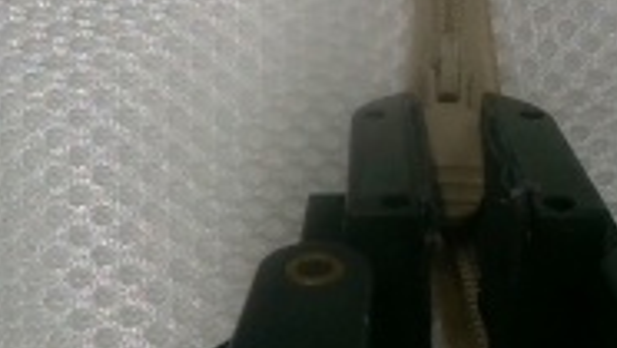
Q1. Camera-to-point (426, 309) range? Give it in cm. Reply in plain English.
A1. Approximately 7.6 cm.

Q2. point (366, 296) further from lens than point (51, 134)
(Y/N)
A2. N.

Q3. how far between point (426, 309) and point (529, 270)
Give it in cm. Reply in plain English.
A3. Straight line: 1.2 cm.

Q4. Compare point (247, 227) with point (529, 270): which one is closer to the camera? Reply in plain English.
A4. Point (529, 270) is closer to the camera.

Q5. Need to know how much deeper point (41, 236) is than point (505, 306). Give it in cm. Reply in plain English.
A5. My estimate is 3.7 cm.

